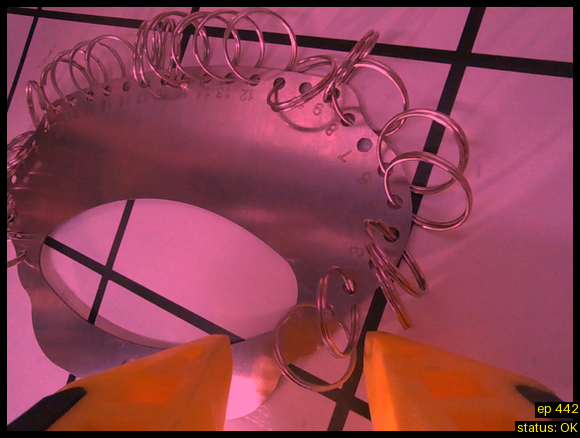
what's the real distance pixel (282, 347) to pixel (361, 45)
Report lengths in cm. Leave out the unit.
9.3
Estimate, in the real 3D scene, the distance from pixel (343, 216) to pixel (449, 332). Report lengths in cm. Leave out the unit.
4.1
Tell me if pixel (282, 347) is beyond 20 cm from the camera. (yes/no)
No.
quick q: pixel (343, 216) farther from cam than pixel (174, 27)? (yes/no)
No.
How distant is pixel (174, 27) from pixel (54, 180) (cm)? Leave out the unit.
8.2
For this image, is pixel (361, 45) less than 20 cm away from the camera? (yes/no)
Yes.
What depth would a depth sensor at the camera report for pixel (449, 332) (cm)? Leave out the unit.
8.8
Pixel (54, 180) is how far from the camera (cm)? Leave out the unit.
14.9
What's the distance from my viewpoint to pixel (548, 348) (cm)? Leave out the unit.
8.0
